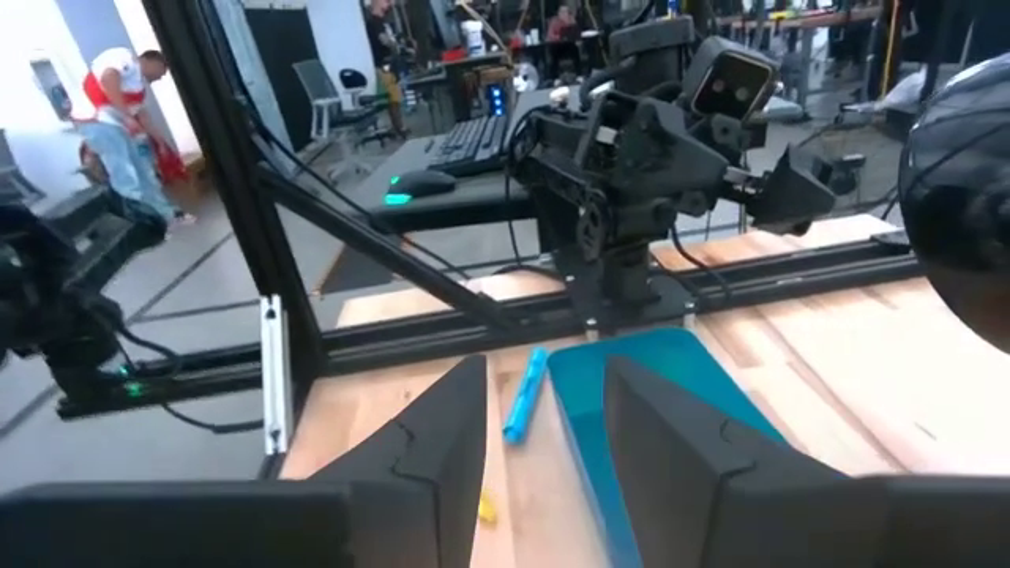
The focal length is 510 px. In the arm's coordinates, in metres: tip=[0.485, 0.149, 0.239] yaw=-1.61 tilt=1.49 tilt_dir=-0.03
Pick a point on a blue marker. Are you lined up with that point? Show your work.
Blue marker: at (526, 392)
Going straight down, the gripper lands: below the picture
Error right in the picture ≈ -0.022 m
Error up in the picture ≈ 0.296 m
Picture right, in the arm's axes = (cos(yaw), sin(yaw)) = (cos(-1.61), sin(-1.61)) = (-0.039, -0.999)
Picture up, in the arm's axes = (-sin(yaw), cos(yaw)) = (0.999, -0.039)
Move = error right * picture right + error up * picture up = -0.022 * (-0.039, -0.999) + 0.296 * (0.999, -0.039) = (0.297, 0.010) m
Target = tip + move = (0.485, 0.149) + (0.297, 0.010) = (0.782, 0.159) m
Length of the move = sqrt(0.297^2 + 0.010^2) = 0.297 m
Lined up (within 0.02 m)? 0.297 >= 0.02, so no
